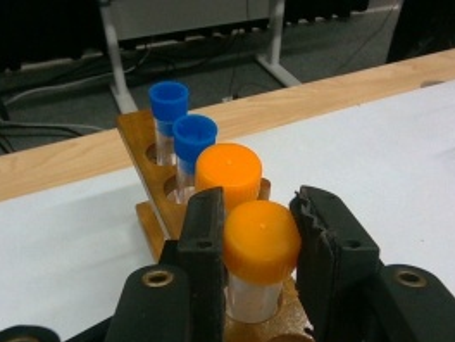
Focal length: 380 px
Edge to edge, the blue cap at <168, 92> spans 15 mm.
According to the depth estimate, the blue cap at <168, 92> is 162 mm from the camera.
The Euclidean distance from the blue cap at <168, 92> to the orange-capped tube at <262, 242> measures 102 mm.
